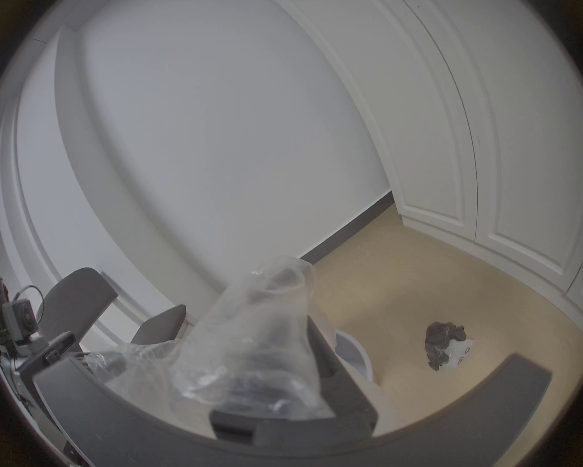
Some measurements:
1. Tell me which of pixel x=318, y=245 and pixel x=403, y=108 sits nearer to the lens.
pixel x=403, y=108
2. Tell me how far it is between pixel x=311, y=237 and pixel x=318, y=245. Round it.
0.06 m
3. How much distance separates the camera from pixel x=361, y=222? Round it.
0.93 m
4. What's the camera's distance to pixel x=168, y=277? Round it.
0.58 m
5. What depth does the camera see pixel x=144, y=282 at? Round it.
0.47 m
